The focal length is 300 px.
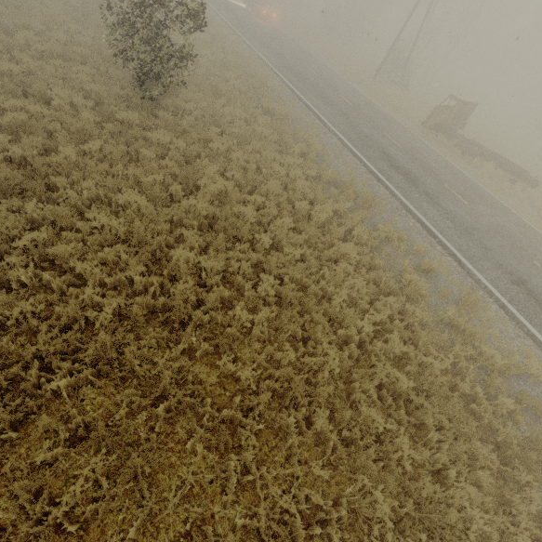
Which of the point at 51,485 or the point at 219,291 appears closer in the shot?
the point at 51,485

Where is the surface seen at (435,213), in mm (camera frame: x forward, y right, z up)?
(11688, 6533, 2283)

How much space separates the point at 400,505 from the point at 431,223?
9.33 m

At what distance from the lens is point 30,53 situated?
37.4 ft

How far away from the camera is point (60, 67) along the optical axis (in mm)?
11874

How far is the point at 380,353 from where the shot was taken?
21.0ft

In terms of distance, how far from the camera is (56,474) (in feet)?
12.9

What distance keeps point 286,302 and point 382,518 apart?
4025 millimetres

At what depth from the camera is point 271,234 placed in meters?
8.04

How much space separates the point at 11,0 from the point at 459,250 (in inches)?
871

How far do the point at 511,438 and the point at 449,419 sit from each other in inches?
45.3

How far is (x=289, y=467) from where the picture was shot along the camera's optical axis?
472 centimetres

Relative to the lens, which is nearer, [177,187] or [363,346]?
[363,346]

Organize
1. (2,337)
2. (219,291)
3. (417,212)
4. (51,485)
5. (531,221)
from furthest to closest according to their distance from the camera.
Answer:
(531,221) > (417,212) > (219,291) > (2,337) > (51,485)

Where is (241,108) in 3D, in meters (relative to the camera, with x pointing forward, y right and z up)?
(13.40, -1.32, 7.26)

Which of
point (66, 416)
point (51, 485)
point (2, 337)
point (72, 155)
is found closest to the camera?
point (51, 485)

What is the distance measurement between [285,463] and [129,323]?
364 cm

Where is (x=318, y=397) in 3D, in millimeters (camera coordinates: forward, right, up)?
(5414, 873, -2320)

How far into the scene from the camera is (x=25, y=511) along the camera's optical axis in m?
3.64

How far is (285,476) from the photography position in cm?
462

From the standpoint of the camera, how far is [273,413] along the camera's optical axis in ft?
16.7
